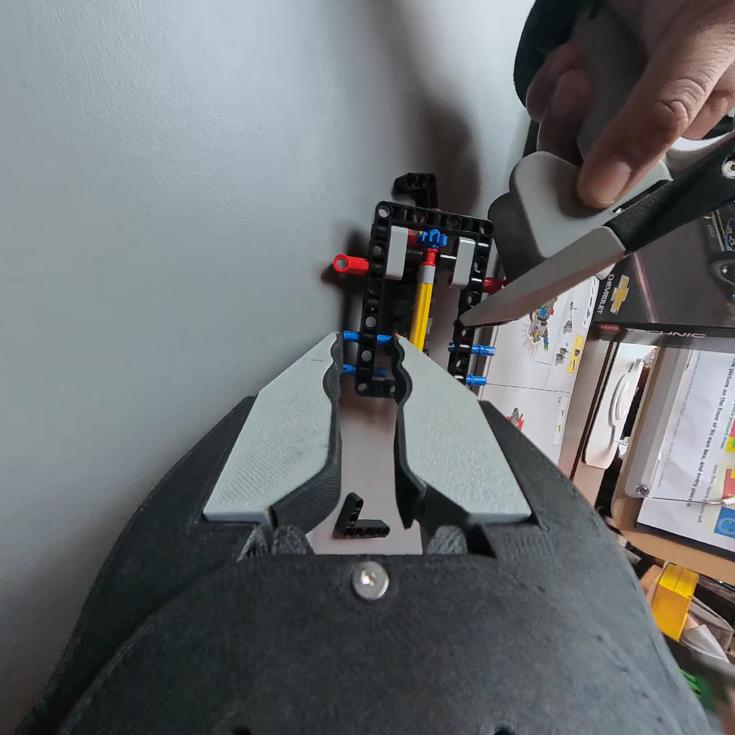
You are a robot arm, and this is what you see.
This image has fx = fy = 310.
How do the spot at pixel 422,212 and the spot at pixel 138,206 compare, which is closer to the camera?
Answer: the spot at pixel 138,206
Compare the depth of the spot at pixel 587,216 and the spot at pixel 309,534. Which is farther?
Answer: the spot at pixel 309,534
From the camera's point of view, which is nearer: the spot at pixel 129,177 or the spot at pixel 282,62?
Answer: the spot at pixel 129,177
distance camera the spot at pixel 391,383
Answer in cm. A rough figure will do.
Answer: 15 cm
